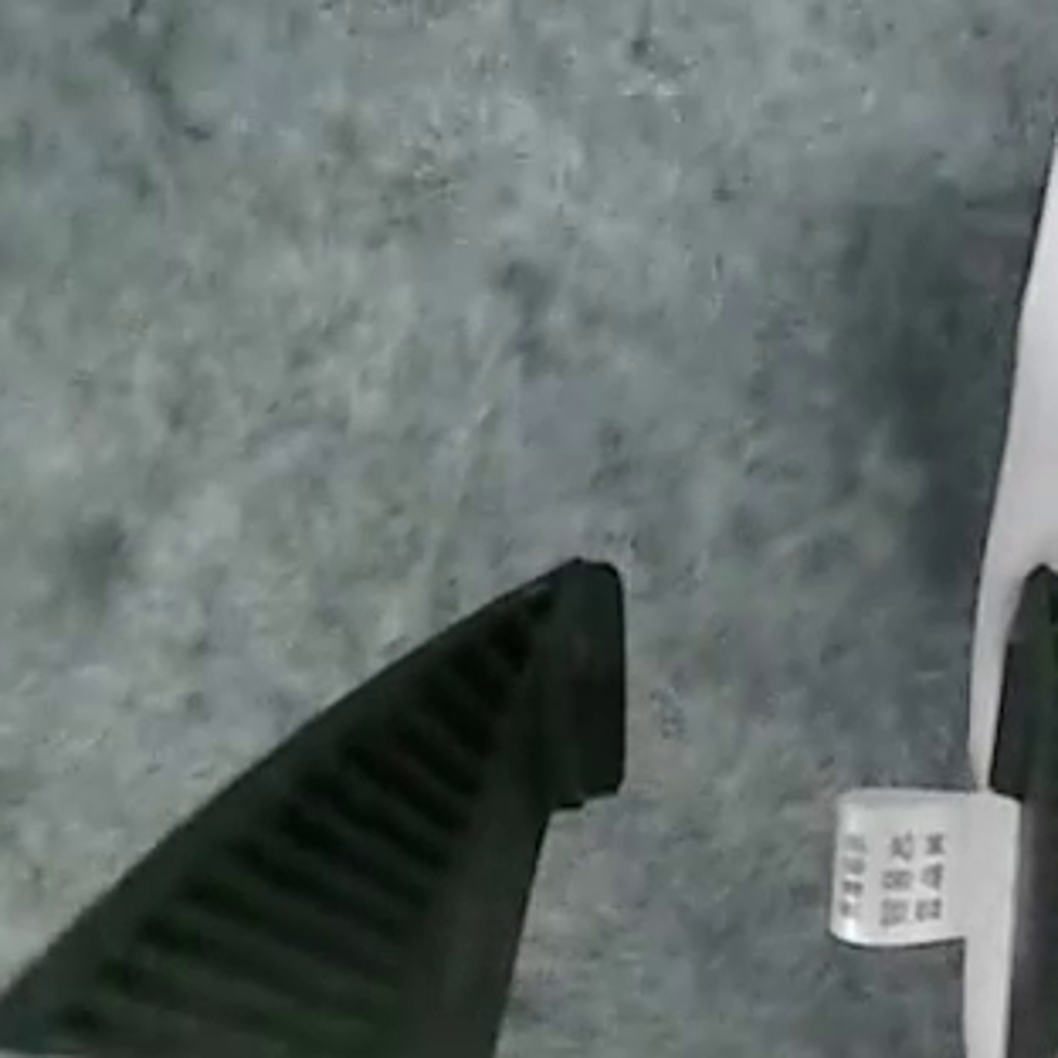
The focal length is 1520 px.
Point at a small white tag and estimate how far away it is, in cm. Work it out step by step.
Position in the image: (907, 842)
Edges: (907, 945), (916, 793)
Size in pixels = sqrt((916 - 907)^2 + (945 - 793)^2) = 152 px
Physical size: about 1.7 cm
Distance = focal length * physical size / size in pixels = 1520 * 1.7 / 152 = 17.0 cm
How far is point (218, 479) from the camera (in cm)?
16.9
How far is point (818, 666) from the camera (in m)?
0.176
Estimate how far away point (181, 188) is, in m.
0.166
